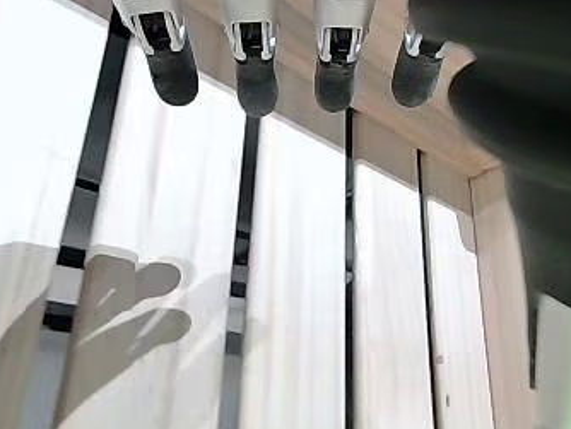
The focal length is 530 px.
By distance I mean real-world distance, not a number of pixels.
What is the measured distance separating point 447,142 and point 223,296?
245mm

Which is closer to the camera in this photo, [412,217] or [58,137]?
[58,137]

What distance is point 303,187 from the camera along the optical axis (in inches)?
12.57

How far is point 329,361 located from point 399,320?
0.075m

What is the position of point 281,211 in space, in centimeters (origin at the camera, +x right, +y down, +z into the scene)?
(-0.2, -0.2, 30.2)

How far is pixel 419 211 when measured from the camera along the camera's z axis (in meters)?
0.402

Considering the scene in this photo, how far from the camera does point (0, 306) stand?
0.194m

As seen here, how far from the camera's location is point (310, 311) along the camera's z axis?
298 millimetres

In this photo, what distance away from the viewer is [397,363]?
0.342 metres

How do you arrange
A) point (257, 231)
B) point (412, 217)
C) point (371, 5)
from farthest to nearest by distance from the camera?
1. point (412, 217)
2. point (257, 231)
3. point (371, 5)

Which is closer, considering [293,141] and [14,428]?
[14,428]

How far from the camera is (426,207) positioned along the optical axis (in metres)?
0.410

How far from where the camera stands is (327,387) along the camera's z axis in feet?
0.966

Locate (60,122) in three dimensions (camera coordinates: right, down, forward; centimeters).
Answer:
(-9.4, -3.9, 22.7)

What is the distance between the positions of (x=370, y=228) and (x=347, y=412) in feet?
0.389

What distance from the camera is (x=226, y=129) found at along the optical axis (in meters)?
0.288

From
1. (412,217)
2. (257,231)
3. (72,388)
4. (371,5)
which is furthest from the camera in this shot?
(412,217)

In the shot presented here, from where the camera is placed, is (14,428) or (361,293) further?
(361,293)

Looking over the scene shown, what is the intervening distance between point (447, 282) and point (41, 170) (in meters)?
0.297

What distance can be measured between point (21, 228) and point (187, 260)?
2.88 inches

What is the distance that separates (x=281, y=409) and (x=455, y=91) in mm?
226

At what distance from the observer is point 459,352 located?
0.391 m

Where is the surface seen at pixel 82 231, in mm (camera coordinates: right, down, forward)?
(-83, 7, 222)
